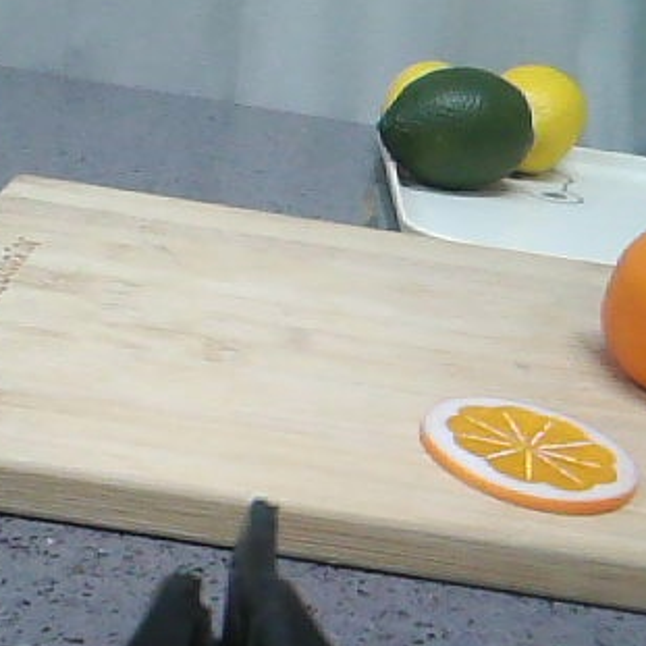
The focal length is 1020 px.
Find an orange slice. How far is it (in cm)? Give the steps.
Position in the image: (532, 455)
Edge pixels: (424, 420), (634, 491)
Apparent size = √((634 − 424)² + (491 − 420)²) = 222 px
Actual size ≈ 5.8 cm
Distance = focal length × actual size ÷ apparent size = 1020 × 5.8 ÷ 222 = 26.6 cm
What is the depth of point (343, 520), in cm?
24.8
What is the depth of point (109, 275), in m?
0.36
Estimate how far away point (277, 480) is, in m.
0.26
